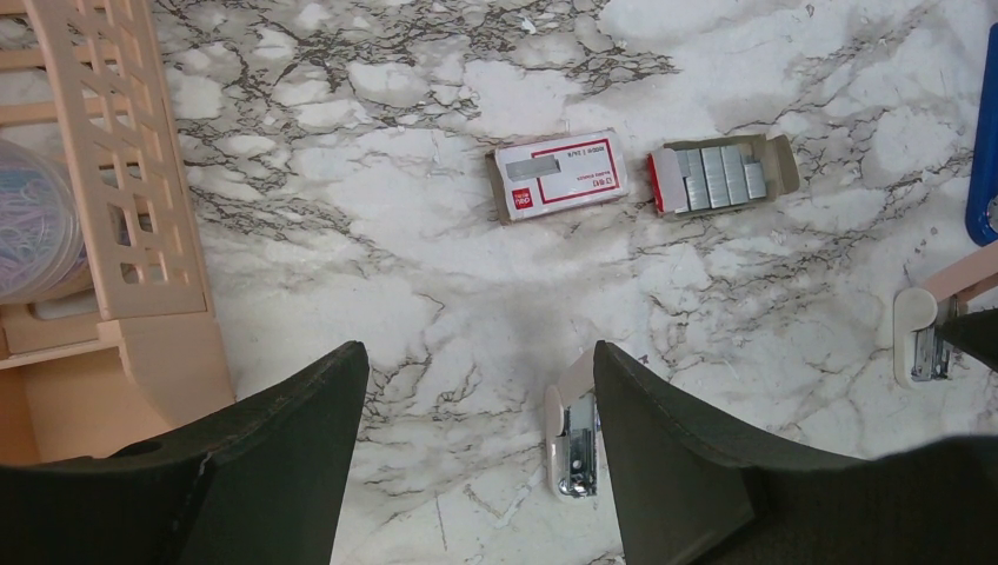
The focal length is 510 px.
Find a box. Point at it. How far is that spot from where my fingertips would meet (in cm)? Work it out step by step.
Where the fingertips would meet: at (478, 353), depth ≈ 14.9 cm
Box: at (552, 175), depth ≈ 26.2 cm
Ahead = object depth - fingertip depth = 26.2 - 14.9 = 11.3 cm
Right of the fingertips ≈ 3.2 cm
Down from the fingertips ≈ -7.7 cm
Straight-line distance = √(ahead² + right² + down²) = √(11.3² + 3.2² + (-7.7)²) = 14.0 cm
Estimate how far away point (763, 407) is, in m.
0.306
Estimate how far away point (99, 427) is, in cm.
23.0
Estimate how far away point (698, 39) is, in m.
0.299
